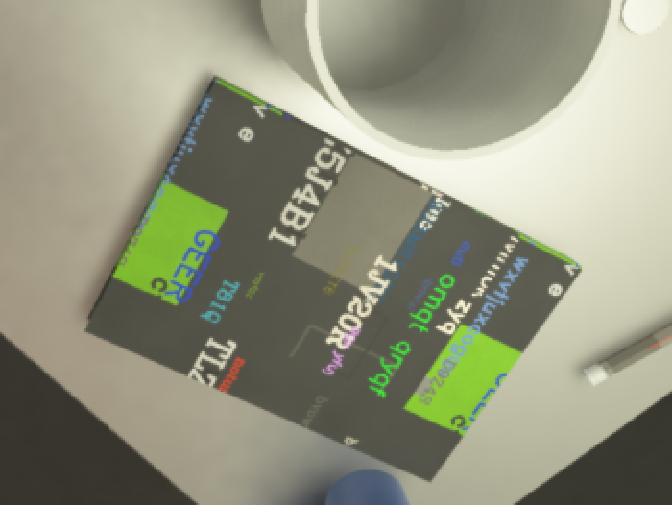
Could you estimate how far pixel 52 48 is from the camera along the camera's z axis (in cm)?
27.5

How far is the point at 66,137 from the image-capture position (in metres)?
0.290

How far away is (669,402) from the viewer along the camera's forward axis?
63.14 inches

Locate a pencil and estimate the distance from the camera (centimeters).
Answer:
(669, 335), 38.2 centimeters

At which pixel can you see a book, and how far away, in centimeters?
(325, 285), 32.9 centimeters

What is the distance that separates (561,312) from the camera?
14.72 inches

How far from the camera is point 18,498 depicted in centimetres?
139.1

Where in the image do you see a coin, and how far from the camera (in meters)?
[644,10], 0.322 meters

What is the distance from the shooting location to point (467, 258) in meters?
0.338
